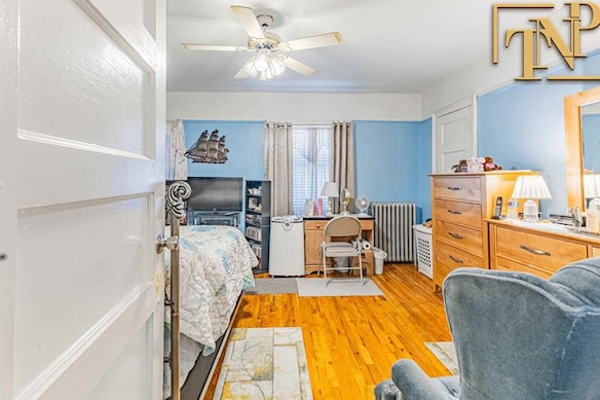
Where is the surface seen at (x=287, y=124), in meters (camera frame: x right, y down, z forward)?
(-0.20, -1.10, 4.58)

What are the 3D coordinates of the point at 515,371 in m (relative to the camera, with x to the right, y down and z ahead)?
(0.45, 0.36, 0.68)

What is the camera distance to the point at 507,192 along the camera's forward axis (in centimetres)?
271

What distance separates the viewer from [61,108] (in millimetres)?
440

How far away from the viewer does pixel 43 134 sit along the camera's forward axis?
40 centimetres

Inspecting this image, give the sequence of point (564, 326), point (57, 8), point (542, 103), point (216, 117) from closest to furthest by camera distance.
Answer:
1. point (57, 8)
2. point (564, 326)
3. point (542, 103)
4. point (216, 117)

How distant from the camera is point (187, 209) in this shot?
4.37m

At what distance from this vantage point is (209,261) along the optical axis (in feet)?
5.97

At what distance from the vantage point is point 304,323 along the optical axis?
2712 mm

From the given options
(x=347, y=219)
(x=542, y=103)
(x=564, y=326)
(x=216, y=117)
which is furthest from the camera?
(x=216, y=117)

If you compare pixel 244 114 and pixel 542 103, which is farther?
pixel 244 114

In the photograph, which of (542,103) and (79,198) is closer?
(79,198)

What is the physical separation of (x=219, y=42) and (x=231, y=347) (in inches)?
105

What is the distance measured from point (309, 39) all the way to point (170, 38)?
137 centimetres

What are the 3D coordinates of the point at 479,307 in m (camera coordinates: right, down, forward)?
(0.41, 0.25, 0.73)

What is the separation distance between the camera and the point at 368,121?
4.75m

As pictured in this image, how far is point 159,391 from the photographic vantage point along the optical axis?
0.85 m

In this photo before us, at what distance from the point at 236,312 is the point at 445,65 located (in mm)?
3428

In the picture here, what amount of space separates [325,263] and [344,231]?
50 centimetres

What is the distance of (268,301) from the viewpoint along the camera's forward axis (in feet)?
10.6

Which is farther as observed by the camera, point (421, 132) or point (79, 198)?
point (421, 132)

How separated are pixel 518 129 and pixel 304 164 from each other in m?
2.61

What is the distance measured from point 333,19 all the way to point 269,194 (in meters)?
2.50
